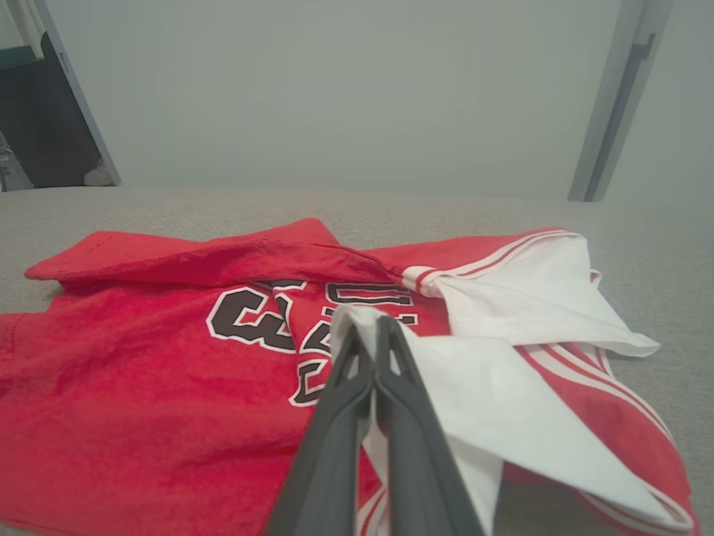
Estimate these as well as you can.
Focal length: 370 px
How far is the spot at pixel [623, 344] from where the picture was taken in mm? Close to 195 millimetres.
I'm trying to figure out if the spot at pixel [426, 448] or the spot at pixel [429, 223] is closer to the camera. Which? The nearer one is the spot at pixel [426, 448].
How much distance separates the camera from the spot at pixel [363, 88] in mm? That's 644 millimetres.
